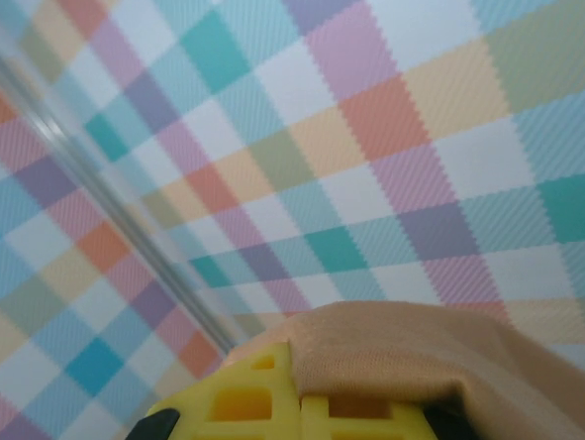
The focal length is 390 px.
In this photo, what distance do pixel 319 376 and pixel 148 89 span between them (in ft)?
2.129

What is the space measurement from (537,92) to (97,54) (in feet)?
2.071

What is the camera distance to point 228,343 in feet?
3.316

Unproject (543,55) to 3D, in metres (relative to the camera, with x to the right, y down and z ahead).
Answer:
(0.236, -0.155, 0.360)

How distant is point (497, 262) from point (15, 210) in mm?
825

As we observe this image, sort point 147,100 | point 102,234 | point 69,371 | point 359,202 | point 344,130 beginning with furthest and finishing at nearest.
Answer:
point 102,234, point 69,371, point 147,100, point 359,202, point 344,130

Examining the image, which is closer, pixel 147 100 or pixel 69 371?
pixel 147 100

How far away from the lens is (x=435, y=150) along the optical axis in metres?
0.464

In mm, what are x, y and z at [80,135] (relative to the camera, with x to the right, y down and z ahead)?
(-431, -172, 787)

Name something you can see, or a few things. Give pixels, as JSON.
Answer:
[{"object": "tan shirt", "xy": [407, 348]}]

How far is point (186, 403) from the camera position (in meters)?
0.065

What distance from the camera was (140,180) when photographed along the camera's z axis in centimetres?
78.5

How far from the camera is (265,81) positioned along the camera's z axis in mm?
515

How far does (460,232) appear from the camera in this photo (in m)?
0.513

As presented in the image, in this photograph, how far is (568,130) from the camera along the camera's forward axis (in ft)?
1.269

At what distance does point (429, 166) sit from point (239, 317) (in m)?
0.617

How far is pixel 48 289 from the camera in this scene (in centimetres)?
74.4

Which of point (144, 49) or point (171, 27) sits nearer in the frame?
point (171, 27)
